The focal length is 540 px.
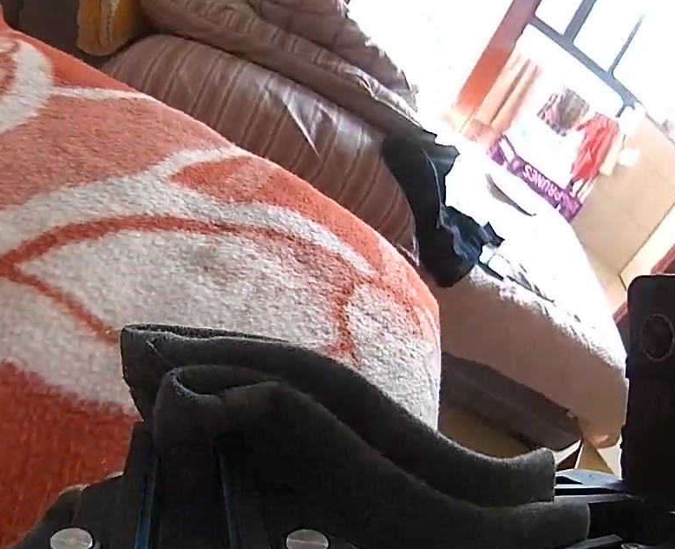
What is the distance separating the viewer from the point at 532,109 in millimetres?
3367

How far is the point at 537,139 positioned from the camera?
337.2cm

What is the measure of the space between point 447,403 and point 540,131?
257.7cm

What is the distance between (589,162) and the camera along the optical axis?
3.425m

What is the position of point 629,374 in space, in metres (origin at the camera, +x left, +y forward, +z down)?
(-0.128, 0.202, 0.039)

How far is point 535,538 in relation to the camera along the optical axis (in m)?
0.111

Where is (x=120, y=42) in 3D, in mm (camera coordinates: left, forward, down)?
(423, 974, -494)

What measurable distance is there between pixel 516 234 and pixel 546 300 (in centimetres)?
24.4

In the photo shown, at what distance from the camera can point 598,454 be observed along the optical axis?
138.4cm

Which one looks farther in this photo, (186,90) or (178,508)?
(186,90)

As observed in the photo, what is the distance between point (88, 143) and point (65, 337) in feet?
0.731

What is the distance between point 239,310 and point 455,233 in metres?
0.857

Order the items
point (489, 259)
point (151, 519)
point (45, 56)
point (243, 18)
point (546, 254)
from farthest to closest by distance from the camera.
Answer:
point (546, 254)
point (489, 259)
point (243, 18)
point (45, 56)
point (151, 519)

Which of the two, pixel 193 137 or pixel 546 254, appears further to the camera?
pixel 546 254

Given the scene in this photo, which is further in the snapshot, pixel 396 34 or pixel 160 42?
pixel 396 34

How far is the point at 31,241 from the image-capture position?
0.323 m

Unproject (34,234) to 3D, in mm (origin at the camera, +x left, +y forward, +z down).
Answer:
(208, 328, -30)

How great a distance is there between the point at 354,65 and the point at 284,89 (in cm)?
22.2

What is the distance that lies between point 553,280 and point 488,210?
269mm

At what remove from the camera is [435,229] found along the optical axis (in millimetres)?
1130

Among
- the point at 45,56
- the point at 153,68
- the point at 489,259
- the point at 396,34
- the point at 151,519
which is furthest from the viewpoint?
the point at 396,34

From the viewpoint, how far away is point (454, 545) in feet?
0.370

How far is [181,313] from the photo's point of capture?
1.199ft
